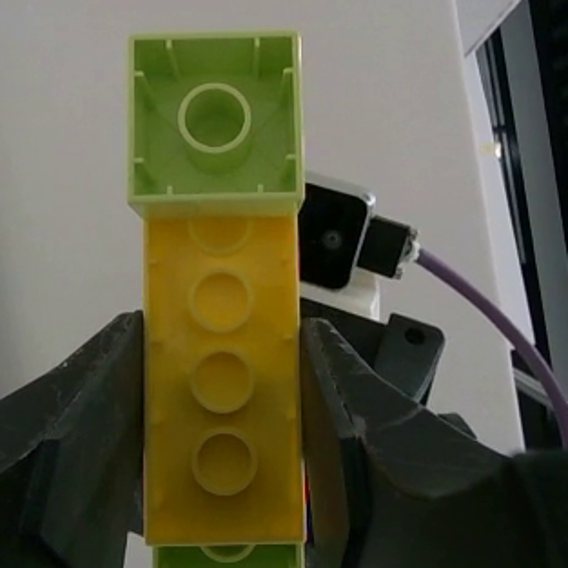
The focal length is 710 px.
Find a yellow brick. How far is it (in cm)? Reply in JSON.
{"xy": [224, 423], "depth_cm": 13.7}
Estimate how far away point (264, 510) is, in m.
0.13
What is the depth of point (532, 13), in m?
3.97
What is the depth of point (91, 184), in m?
0.73
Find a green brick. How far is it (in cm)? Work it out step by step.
Position in the image: (215, 111)
Edge pixels: (213, 36), (217, 214)
Apparent span = √((217 − 213)² + (214 − 36)²) = 178 px
Actual span ≈ 3.3 cm
Distance = focal length × actual span / apparent span = 710 × 3.3 / 178 = 13.2 cm
